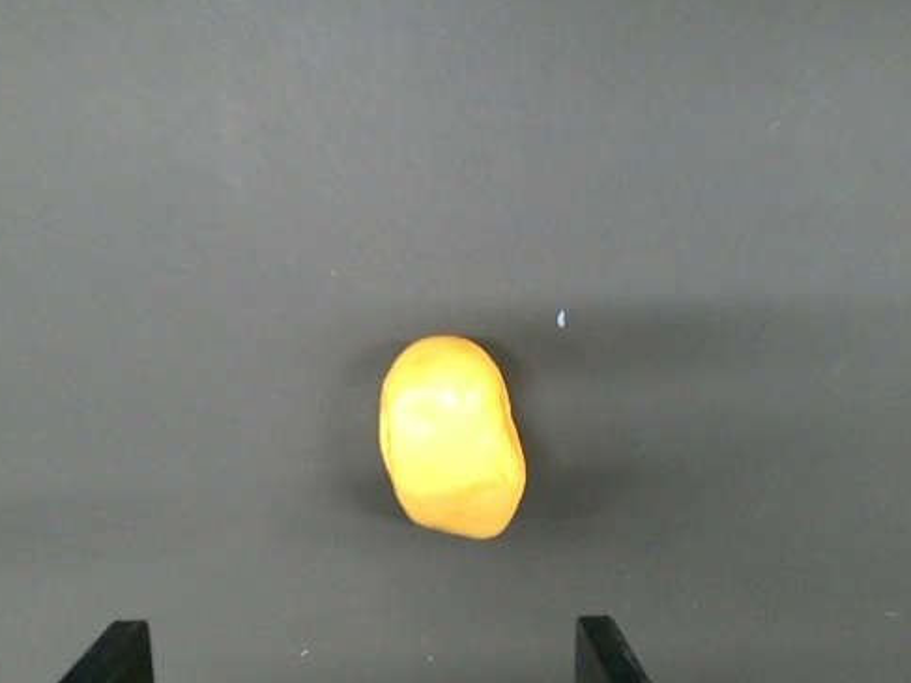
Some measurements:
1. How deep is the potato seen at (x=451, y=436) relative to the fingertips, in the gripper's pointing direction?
13.3cm.
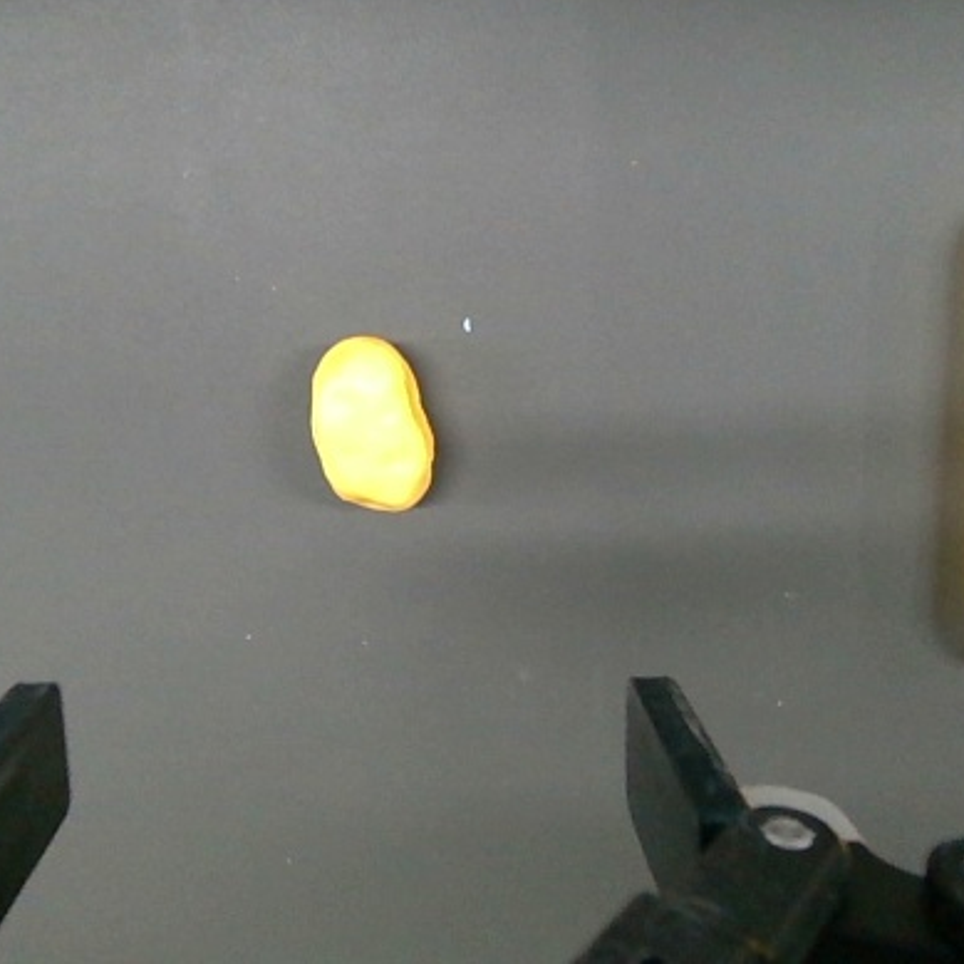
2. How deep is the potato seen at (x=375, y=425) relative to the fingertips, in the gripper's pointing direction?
32.0cm.
